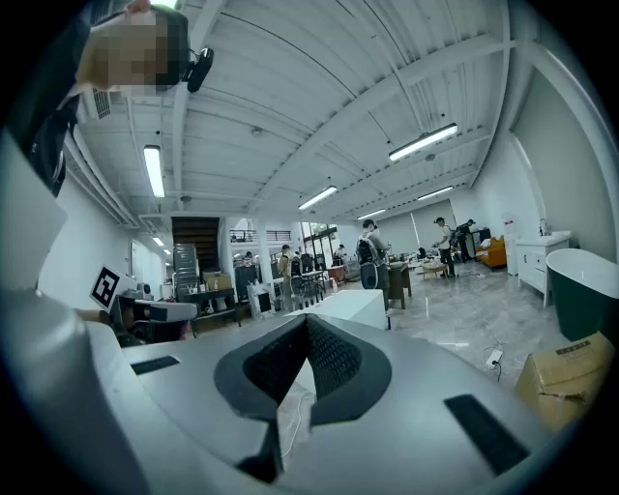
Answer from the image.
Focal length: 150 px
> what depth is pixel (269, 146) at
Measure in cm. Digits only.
194
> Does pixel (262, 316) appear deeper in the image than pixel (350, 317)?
yes
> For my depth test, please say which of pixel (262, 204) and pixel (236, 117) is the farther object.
pixel (262, 204)
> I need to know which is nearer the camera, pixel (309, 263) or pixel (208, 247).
pixel (208, 247)
